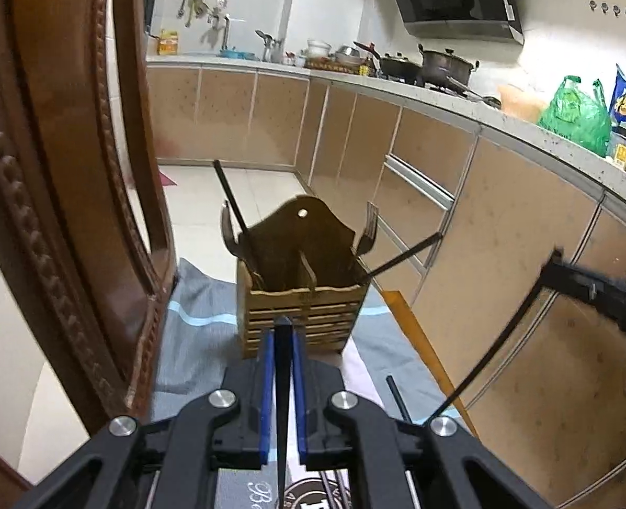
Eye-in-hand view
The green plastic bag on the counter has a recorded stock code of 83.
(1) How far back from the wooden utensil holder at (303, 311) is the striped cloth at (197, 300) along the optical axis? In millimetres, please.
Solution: 102
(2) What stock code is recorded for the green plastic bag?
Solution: The recorded stock code for the green plastic bag is 83.
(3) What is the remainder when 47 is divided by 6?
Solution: The remainder when 47 is divided by 6 is 5.
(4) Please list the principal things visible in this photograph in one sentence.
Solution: The photograph shows a robotic gripper, a slatted holder with utensils, a grey-blue cloth, a carved wooden chair back, and a kitchen counter with cookware and a green plastic bag.
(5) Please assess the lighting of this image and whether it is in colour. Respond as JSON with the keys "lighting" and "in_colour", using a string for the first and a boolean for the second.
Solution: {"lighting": "bright", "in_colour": true}
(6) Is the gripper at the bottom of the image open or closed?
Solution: The gripper appears to be closed, with its fingers brought together around a dark, thin object.
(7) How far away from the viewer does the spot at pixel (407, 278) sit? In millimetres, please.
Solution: 1072
